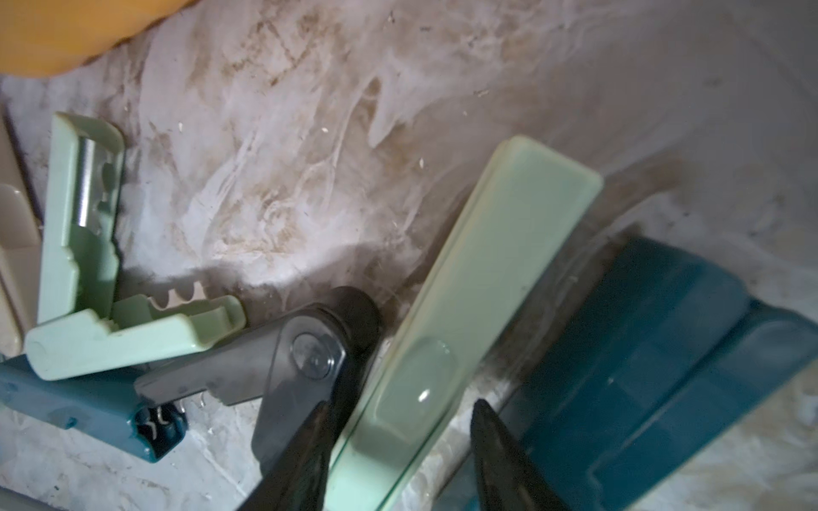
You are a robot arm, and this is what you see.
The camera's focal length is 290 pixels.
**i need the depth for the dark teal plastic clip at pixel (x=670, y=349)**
around 0.067 m

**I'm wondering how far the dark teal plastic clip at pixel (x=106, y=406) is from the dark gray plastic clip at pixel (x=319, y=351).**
around 0.152 m

